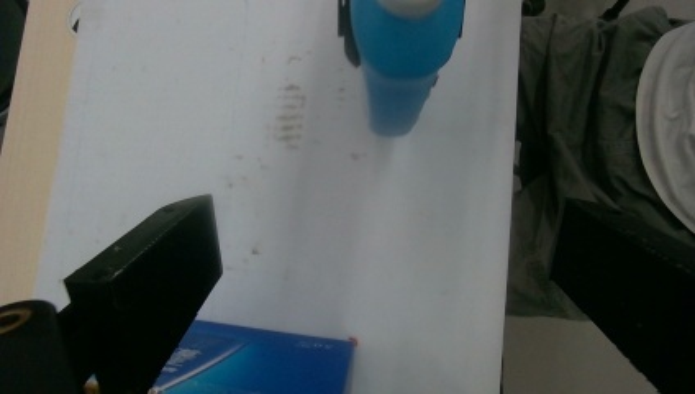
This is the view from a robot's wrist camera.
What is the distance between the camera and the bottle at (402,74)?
7.4 inches
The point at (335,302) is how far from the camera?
14.3 inches
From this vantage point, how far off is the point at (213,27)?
16.0 inches
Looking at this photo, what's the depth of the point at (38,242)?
15.7 inches
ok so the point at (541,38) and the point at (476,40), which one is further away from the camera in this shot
the point at (541,38)
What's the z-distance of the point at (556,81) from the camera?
19.2 inches
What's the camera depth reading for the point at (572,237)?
3.3 inches
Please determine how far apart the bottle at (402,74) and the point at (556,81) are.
16.0 inches
